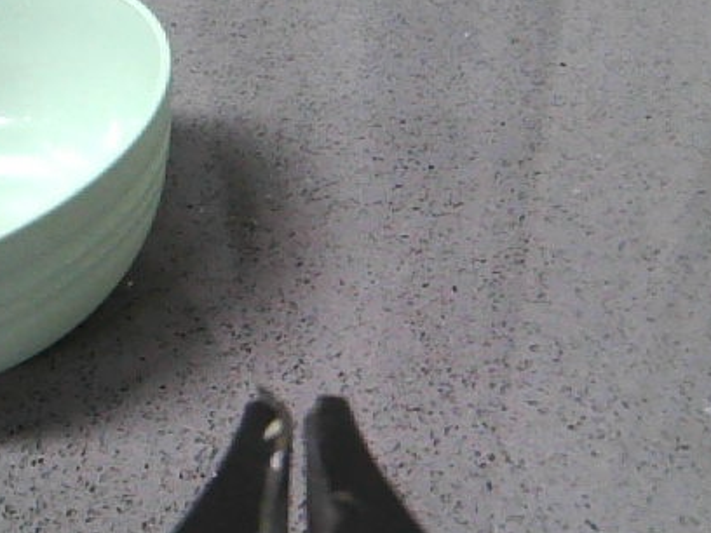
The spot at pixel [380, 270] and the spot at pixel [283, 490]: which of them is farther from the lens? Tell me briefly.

It's the spot at pixel [380, 270].

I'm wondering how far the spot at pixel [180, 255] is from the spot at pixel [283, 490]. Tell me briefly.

I get 27cm.

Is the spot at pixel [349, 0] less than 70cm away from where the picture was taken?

yes

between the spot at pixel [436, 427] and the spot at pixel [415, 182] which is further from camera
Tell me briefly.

Farther: the spot at pixel [415, 182]

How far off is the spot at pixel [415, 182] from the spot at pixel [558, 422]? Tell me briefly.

Just about 14cm.

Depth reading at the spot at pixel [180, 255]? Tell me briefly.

36cm, roughly.

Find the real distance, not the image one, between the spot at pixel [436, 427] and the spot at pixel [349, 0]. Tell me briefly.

Somewhere around 31cm.

